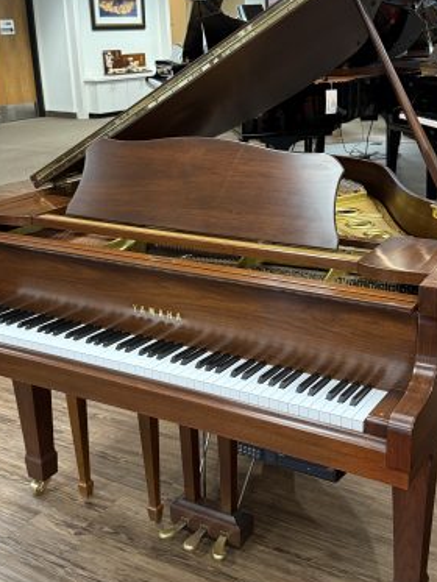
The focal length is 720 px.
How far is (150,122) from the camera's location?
227 centimetres

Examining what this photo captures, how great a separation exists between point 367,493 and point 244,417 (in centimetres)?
107

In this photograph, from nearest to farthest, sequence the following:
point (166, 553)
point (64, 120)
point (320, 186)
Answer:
point (320, 186) < point (166, 553) < point (64, 120)

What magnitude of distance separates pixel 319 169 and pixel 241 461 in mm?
1270

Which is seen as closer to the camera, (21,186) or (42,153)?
(21,186)

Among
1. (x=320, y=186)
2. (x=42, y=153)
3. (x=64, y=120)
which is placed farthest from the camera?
(x=64, y=120)

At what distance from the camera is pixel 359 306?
5.09 feet

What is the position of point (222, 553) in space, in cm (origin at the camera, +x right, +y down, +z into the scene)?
(1, 77, 216)

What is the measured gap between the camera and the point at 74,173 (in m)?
2.67

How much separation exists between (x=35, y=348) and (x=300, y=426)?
31.7 inches

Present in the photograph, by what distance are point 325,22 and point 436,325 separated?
105 cm

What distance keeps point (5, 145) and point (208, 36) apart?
4353 millimetres

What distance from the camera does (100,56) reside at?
12275 millimetres

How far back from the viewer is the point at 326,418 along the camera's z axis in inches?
59.7

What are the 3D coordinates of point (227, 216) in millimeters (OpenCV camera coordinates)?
(23, -198, 1883)

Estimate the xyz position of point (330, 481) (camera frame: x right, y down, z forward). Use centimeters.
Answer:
(37, 63, 239)

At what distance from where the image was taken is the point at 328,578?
212 centimetres

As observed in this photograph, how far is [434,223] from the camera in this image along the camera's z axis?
2.09 m

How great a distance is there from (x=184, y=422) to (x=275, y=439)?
0.24 metres

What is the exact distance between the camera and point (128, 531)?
235 centimetres

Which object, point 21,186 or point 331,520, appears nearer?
point 331,520

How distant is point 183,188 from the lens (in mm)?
1985

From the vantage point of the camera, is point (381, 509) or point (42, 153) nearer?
point (381, 509)
